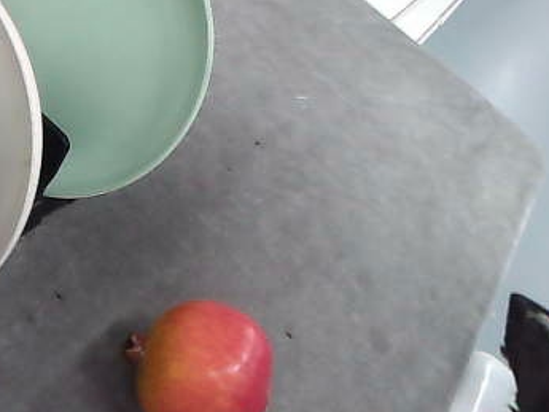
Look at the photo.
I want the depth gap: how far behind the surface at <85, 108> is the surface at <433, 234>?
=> The distance from the camera to the surface at <433, 234> exceeds that to the surface at <85, 108> by 227 mm.
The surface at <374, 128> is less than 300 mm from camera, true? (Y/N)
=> N.
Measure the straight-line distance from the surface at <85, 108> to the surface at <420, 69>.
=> The straight-line distance between the surface at <85, 108> and the surface at <420, 69> is 536 mm.
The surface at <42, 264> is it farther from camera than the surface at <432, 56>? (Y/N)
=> N.
